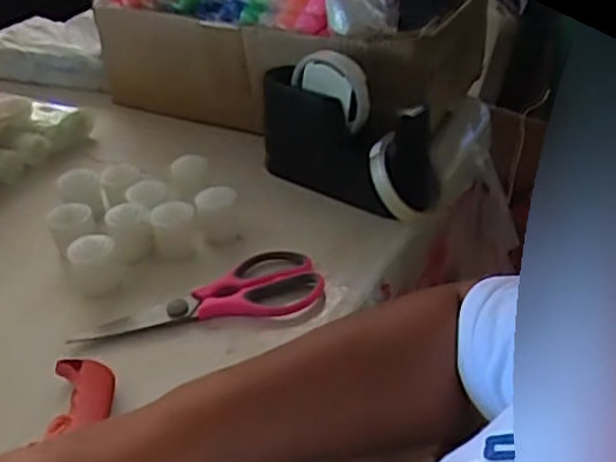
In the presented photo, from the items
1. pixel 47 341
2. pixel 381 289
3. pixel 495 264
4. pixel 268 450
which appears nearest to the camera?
pixel 268 450

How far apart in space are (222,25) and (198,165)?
171 millimetres

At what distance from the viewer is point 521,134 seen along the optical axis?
1.294 meters

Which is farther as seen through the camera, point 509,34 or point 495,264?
point 509,34

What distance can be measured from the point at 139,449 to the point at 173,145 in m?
0.562

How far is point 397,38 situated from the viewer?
70.7cm

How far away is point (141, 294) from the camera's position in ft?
1.966

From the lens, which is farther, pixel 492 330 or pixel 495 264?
pixel 495 264

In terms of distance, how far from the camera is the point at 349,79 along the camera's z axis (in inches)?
26.23

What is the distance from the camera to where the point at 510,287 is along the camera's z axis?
415 millimetres

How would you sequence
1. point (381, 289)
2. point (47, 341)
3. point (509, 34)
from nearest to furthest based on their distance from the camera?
point (47, 341)
point (381, 289)
point (509, 34)

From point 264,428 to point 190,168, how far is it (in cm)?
37.6

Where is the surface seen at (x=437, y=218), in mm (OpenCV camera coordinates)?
(125, -12, 683)

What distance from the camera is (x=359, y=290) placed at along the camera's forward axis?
0.594 meters

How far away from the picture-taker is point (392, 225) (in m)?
0.660

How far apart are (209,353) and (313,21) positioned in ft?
1.268

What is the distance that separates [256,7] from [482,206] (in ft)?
1.139

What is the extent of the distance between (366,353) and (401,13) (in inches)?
17.54

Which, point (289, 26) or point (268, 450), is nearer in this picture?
point (268, 450)

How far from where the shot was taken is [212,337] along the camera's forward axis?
546 millimetres

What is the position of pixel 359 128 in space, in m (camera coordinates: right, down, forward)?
(0.049, -0.098, 0.674)

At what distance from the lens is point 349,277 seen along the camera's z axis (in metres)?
0.605

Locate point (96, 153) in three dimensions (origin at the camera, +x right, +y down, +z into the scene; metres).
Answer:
(-0.248, -0.092, 0.828)
